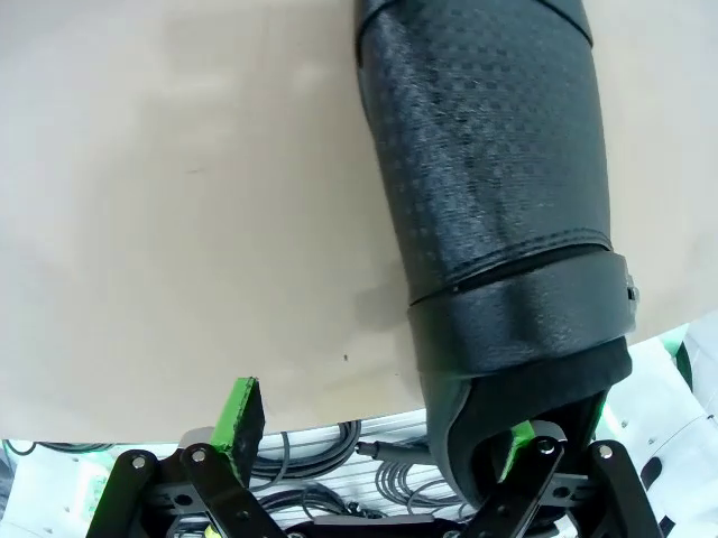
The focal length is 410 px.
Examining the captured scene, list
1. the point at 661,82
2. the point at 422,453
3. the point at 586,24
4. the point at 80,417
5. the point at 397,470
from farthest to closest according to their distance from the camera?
the point at 397,470
the point at 422,453
the point at 80,417
the point at 661,82
the point at 586,24

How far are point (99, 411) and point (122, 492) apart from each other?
16.4 centimetres

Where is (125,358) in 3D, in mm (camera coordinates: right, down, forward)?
(-121, 45, 183)

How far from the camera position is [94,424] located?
207 millimetres

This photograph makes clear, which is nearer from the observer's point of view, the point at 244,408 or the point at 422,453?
the point at 244,408

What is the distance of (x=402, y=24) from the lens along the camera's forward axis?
0.094 m

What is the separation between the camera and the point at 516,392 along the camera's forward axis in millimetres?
92

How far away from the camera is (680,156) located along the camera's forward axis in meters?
0.162

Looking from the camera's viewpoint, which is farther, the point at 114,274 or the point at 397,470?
the point at 397,470

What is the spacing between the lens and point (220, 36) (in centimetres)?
11.9

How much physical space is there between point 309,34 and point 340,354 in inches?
5.67

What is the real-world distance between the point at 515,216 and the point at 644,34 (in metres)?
0.139

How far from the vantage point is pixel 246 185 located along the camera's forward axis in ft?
0.487

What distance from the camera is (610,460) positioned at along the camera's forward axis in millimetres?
82

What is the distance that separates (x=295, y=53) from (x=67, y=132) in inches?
3.77

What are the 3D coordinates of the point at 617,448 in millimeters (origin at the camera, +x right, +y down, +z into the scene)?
(69, 48, 86)

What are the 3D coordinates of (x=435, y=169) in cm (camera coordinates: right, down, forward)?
(2.0, -2.6, 10.0)

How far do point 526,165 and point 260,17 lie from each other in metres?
0.100

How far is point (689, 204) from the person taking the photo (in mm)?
179

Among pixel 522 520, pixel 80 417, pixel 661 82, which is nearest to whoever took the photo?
pixel 522 520

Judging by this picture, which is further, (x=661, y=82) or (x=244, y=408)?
(x=661, y=82)

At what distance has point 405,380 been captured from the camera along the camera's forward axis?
21.3 cm

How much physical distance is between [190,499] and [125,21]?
15.7cm
